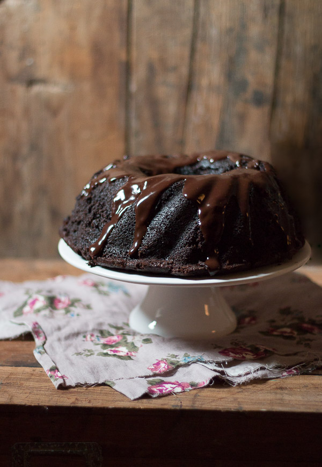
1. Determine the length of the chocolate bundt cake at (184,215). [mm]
My estimate is 236 mm.
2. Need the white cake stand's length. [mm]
262 mm.
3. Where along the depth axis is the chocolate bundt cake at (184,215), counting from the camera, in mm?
Close to 742 mm.
